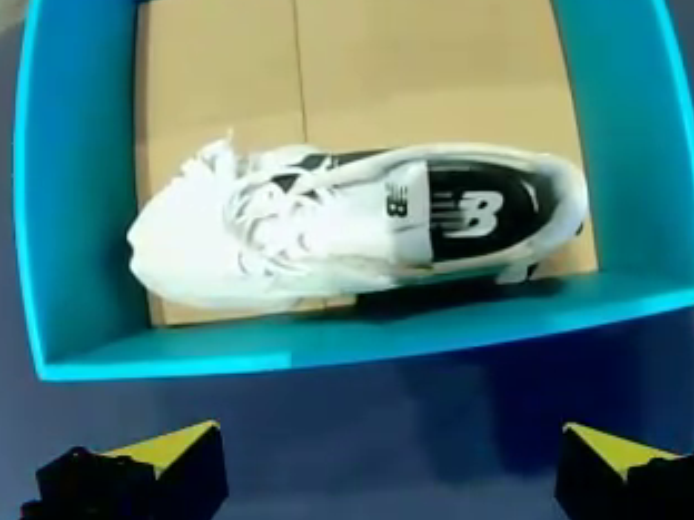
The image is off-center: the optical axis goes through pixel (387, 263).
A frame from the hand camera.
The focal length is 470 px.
What is the 3D position of the shoe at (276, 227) relative to the camera, given as x, y, z in inches with axes x right, y down, z forward? -> -2.5, -0.7, 9.9
